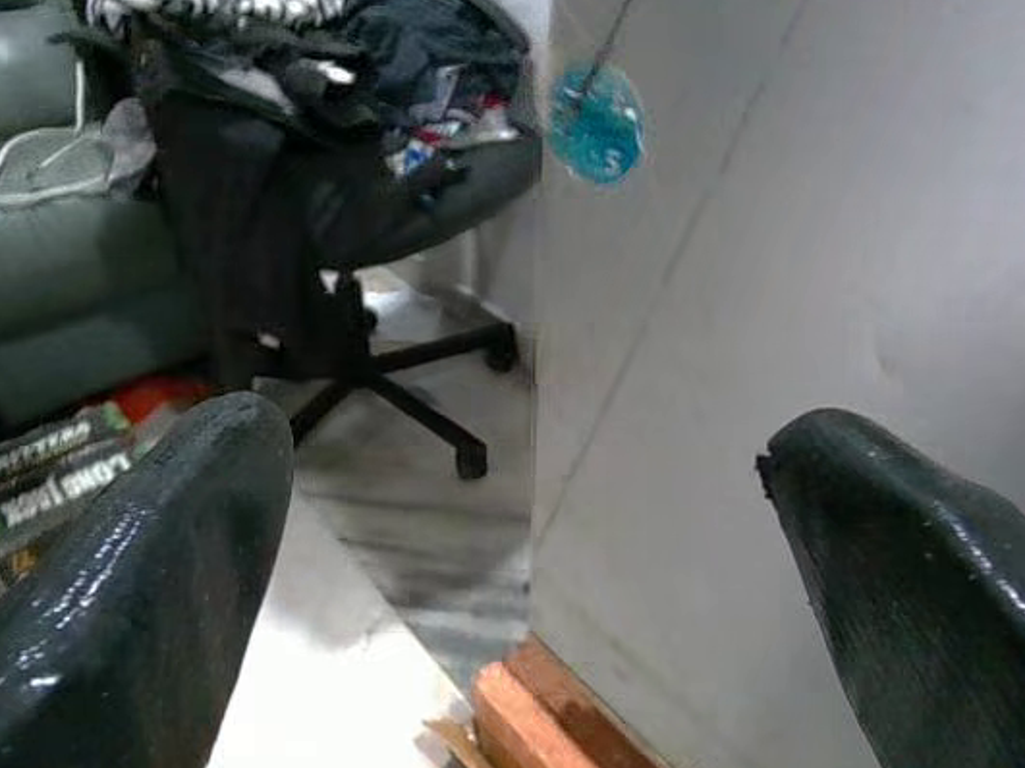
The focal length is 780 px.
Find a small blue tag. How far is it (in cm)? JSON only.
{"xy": [597, 122], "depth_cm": 39.7}
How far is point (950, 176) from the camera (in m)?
0.28
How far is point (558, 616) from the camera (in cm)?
62.4
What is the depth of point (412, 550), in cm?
111.4
